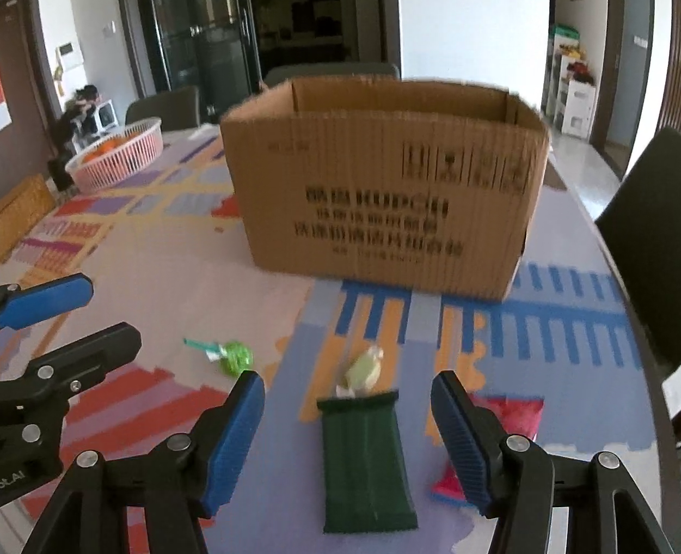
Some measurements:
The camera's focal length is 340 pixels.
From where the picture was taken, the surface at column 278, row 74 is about 0.770 m away.
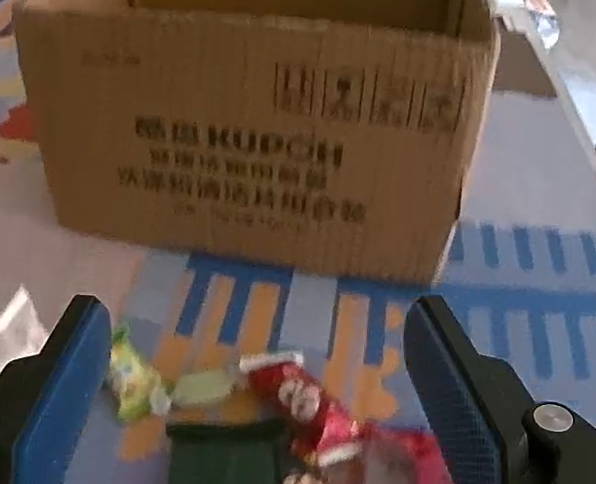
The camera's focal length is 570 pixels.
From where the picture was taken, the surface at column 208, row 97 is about 0.248 m away.
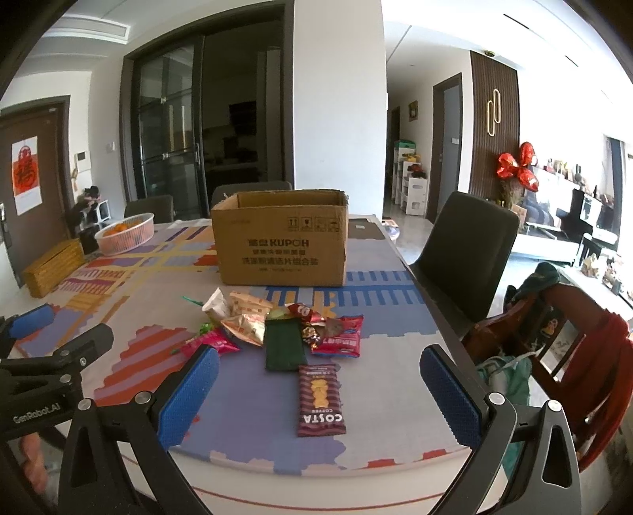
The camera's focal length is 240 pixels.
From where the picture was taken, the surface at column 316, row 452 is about 0.183 m away.
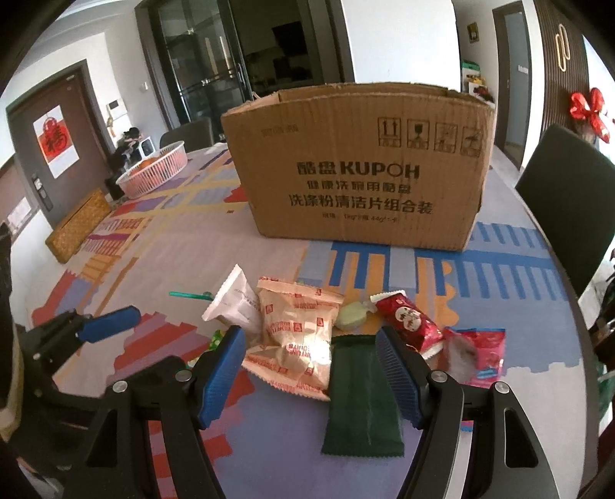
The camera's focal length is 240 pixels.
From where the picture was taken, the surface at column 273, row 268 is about 0.244 m away.
